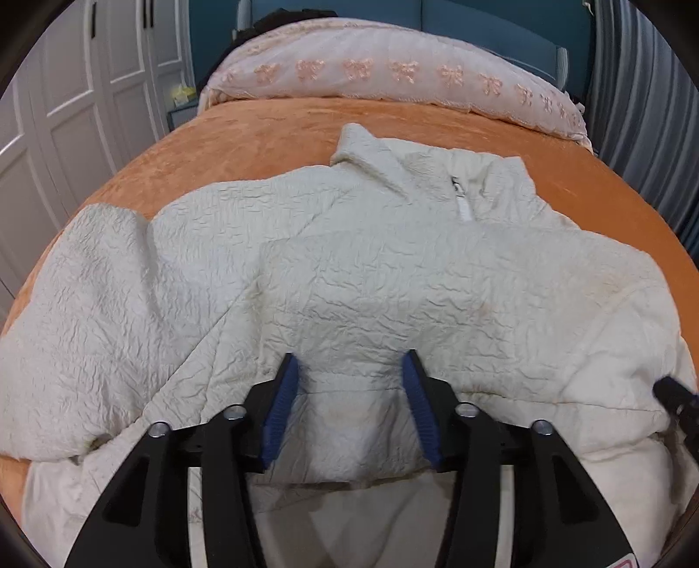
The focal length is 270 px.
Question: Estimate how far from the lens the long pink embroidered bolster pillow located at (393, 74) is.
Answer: 65.3 centimetres

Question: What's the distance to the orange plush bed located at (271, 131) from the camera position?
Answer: 39.4 centimetres

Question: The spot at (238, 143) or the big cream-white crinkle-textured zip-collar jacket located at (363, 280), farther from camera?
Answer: The spot at (238, 143)

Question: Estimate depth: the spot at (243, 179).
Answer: 25.9 centimetres

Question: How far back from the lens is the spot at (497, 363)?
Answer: 11.6 centimetres

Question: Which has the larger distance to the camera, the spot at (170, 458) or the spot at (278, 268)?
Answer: The spot at (278, 268)

